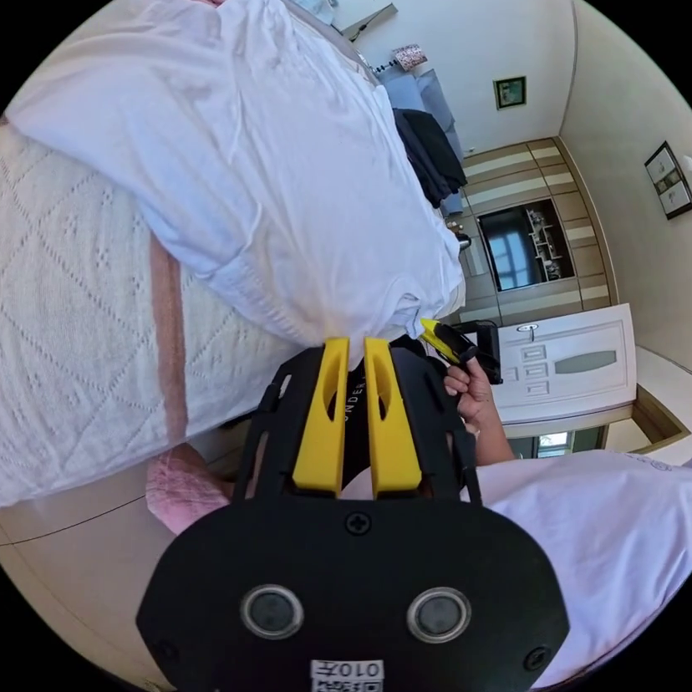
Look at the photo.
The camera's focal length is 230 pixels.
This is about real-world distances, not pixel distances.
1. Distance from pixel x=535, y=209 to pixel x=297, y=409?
~179.2in
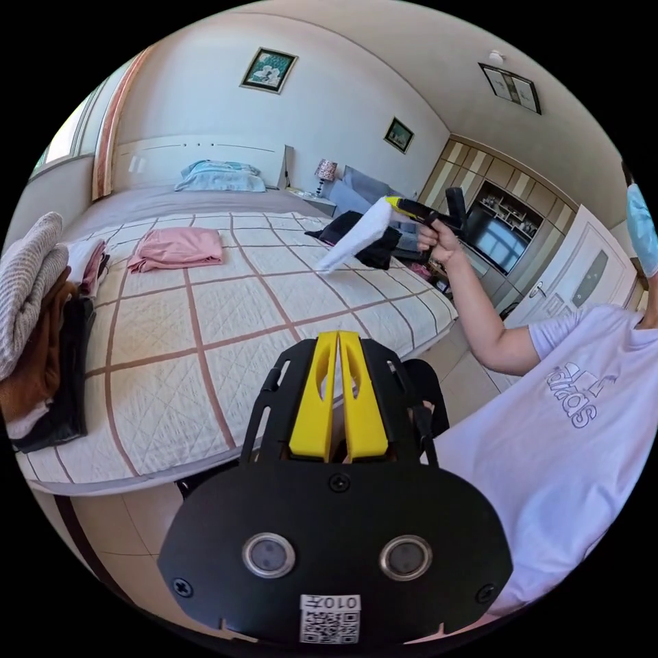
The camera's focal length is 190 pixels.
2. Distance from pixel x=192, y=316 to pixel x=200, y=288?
~3.9in
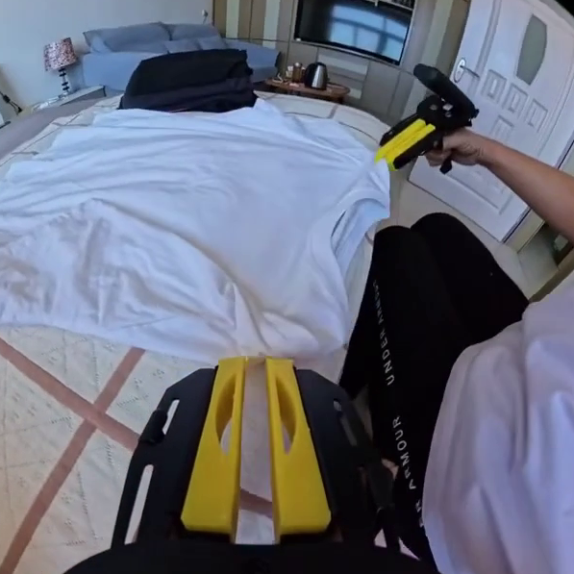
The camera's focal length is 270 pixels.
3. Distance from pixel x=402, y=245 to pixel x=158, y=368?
~17.6in
